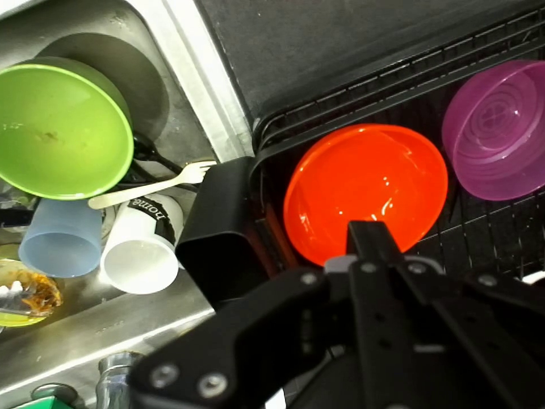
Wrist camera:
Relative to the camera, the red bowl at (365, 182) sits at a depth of 39 cm.
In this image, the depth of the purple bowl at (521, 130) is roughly 37 cm.
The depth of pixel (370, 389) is 7 cm.
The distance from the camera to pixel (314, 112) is 34 cm.
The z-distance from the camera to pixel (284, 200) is 35 cm.
